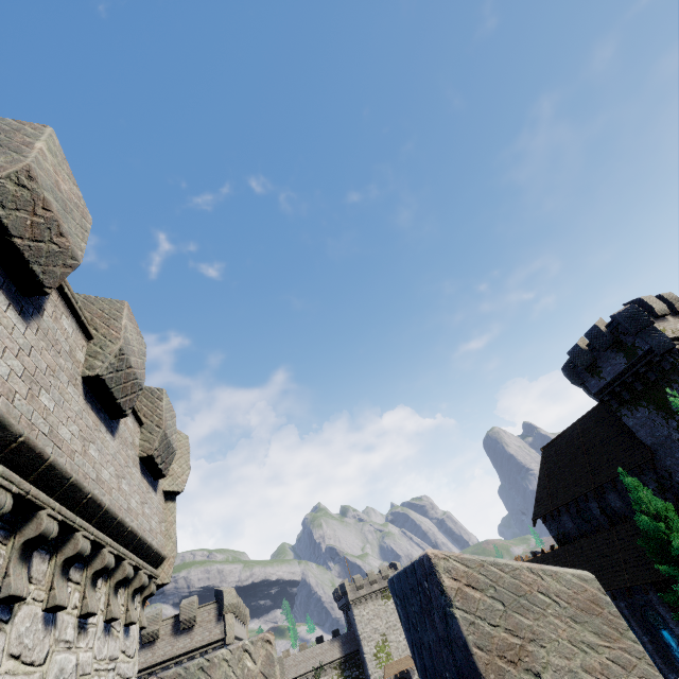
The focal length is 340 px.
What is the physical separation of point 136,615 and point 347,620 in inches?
2837

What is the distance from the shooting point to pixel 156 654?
93.5ft

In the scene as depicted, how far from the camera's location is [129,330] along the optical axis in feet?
21.2

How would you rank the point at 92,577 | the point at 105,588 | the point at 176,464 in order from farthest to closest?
1. the point at 176,464
2. the point at 105,588
3. the point at 92,577

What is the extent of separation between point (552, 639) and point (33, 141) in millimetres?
6915

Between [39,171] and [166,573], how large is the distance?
28.5ft

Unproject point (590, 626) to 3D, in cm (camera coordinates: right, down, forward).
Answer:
(177, 202, 239)

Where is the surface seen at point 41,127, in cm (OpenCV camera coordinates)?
(-378, -269, 431)

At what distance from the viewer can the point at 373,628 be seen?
56.8 metres

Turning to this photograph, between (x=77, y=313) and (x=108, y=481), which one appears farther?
(x=108, y=481)

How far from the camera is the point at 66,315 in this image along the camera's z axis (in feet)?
17.0

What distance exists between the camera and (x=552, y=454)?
34938 millimetres

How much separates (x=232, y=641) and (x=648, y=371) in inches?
1569

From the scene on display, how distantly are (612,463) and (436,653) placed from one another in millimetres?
33052

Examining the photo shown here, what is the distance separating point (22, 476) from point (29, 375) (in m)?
1.16

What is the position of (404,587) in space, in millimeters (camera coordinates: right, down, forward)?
(593, 2250, 3084)

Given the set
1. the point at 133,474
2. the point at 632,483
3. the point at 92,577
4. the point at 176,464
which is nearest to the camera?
the point at 92,577

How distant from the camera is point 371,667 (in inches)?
2106

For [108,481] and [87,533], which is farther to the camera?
[108,481]

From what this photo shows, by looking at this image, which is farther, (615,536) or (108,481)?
(615,536)

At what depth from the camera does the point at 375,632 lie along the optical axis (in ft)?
185

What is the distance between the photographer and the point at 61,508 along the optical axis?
439 centimetres

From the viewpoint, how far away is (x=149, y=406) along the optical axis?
27.5 ft
